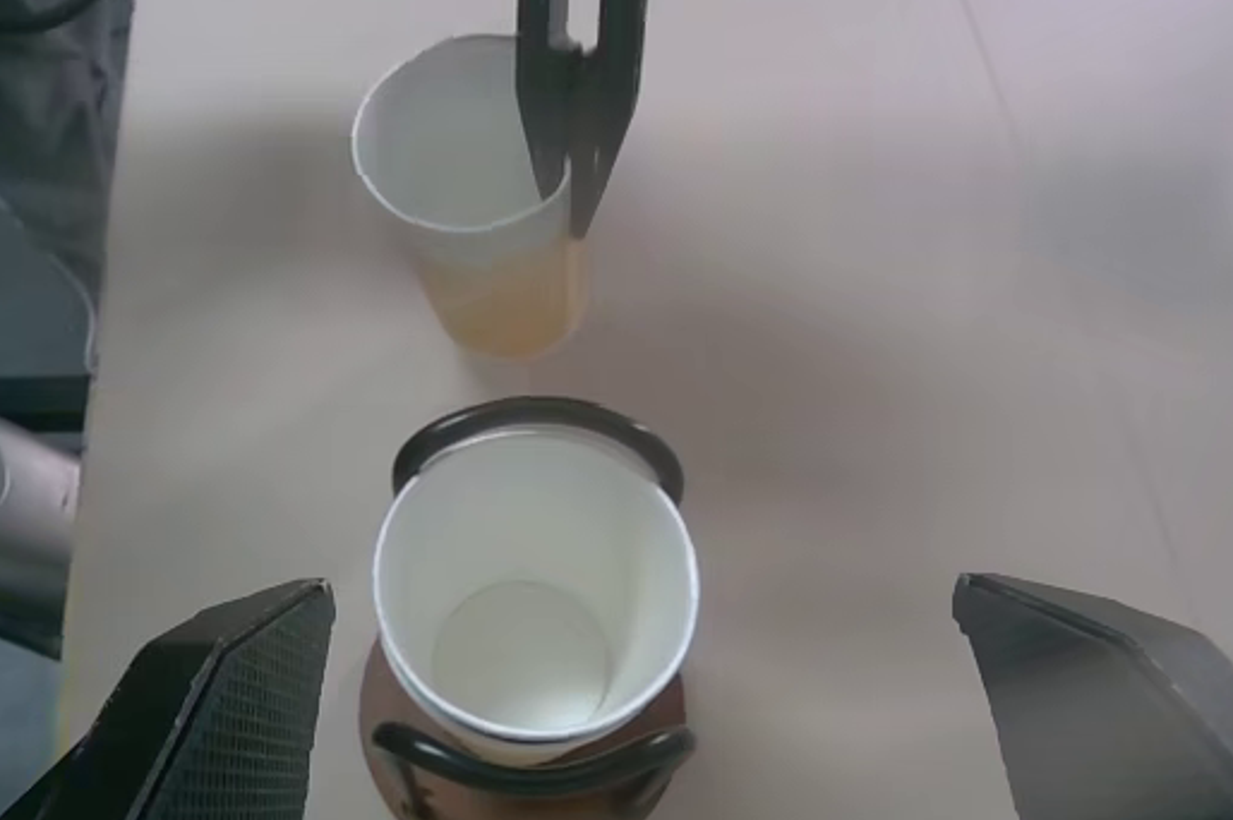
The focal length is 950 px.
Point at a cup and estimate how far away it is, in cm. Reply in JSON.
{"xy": [437, 142], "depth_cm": 30.7}
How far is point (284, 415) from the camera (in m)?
0.345
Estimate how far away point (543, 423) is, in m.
0.219
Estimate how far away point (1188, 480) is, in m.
0.372
